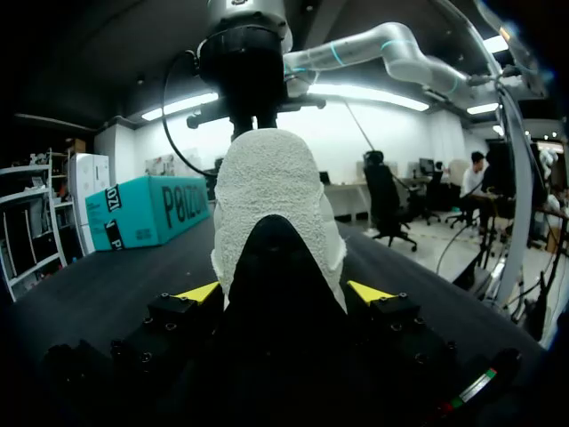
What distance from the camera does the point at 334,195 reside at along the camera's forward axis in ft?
11.059

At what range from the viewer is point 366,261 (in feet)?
0.642

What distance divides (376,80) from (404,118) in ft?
4.010

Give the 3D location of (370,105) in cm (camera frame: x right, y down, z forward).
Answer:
(177.3, -234.8, 310.7)

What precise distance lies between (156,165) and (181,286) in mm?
3777

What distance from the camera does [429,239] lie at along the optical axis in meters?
1.913

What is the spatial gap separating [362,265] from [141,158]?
420.2cm

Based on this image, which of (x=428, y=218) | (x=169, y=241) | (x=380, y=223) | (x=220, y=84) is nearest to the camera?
(x=220, y=84)

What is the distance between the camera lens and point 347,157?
10.520ft

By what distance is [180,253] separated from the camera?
293mm

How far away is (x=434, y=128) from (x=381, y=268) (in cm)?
525.7

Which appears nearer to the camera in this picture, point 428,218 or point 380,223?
point 380,223

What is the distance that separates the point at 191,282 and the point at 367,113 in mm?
4090

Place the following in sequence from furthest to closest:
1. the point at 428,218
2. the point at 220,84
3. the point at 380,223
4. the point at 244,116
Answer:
the point at 428,218 > the point at 380,223 > the point at 244,116 > the point at 220,84

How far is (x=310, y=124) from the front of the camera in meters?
3.062

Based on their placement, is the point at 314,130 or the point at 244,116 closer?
the point at 244,116

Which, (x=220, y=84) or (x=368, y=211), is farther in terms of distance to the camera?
(x=368, y=211)

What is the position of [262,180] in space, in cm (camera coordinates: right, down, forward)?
(-1.0, -1.8, 8.6)

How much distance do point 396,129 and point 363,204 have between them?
6.185 ft

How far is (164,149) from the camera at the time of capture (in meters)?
2.887

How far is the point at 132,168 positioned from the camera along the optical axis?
2757mm

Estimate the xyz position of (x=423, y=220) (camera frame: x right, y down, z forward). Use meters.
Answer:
(2.474, 0.034, 2.696)

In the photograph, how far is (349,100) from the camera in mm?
3062
